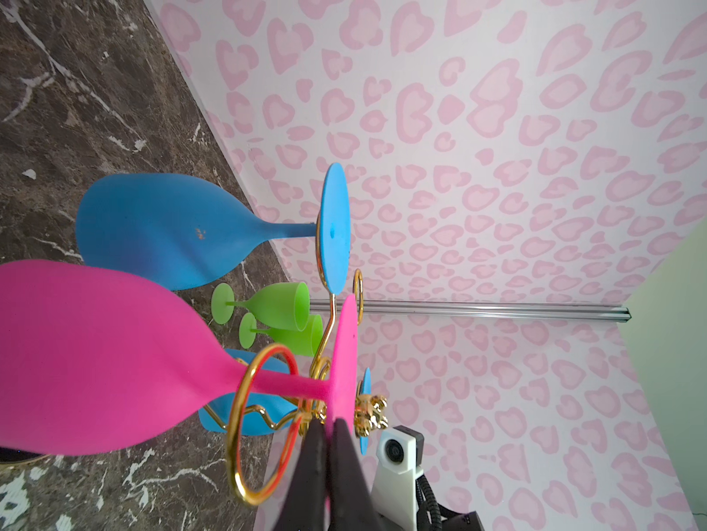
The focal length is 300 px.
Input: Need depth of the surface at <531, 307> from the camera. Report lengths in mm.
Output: 944 mm.
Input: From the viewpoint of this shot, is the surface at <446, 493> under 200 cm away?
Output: Yes.
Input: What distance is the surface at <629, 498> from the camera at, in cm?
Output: 72.0 cm.
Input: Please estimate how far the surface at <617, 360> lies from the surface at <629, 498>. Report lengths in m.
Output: 0.300 m.
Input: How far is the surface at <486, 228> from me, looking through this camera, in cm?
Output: 74.0 cm.
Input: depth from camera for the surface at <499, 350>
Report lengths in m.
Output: 0.919 m.
